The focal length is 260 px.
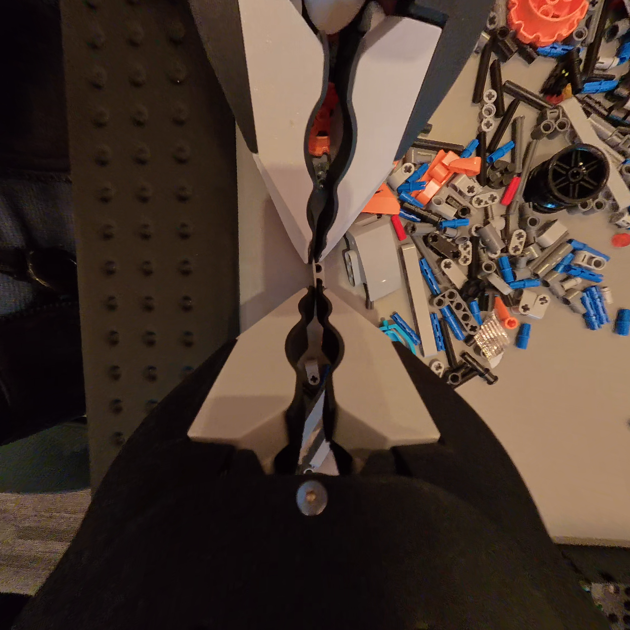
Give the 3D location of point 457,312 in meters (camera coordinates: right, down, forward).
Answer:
(0.086, -0.002, 0.160)

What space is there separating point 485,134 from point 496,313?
10.7 centimetres

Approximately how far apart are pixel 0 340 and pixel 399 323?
233 mm

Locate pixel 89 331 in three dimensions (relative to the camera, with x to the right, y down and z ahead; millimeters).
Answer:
(-140, 10, 165)

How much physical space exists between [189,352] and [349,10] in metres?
0.171

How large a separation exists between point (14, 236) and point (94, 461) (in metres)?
0.148

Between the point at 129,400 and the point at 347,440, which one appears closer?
the point at 347,440

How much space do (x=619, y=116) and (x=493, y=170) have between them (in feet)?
0.225

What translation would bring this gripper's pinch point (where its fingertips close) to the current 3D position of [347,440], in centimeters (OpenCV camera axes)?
(0.8, 4.9, -8.0)

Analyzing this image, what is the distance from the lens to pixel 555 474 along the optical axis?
0.169m

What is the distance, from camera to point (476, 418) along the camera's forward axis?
0.069 metres

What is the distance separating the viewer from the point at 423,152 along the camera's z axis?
16.3 centimetres

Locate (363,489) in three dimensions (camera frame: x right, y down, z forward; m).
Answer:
(0.009, 0.033, 0.051)

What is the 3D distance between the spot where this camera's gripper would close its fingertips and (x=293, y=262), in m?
0.032

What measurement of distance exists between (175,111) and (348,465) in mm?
242

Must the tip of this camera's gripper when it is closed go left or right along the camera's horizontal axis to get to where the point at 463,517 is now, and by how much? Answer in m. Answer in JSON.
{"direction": "right", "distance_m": 0.026}

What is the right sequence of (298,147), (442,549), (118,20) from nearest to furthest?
1. (442,549)
2. (298,147)
3. (118,20)

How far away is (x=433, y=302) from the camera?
6.35 inches

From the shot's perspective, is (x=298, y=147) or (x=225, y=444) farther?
(x=298, y=147)

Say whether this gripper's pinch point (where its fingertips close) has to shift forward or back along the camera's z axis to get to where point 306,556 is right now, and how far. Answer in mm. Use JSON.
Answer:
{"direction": "back", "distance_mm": 110}

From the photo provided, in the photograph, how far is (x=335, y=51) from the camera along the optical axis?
12.6 centimetres

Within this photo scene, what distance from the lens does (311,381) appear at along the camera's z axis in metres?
0.171

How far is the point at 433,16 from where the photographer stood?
8.2 centimetres

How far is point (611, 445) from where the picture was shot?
165mm

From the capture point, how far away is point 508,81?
6.05 inches

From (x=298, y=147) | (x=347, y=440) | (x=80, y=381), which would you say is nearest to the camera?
(x=347, y=440)

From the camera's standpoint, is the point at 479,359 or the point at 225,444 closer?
the point at 225,444
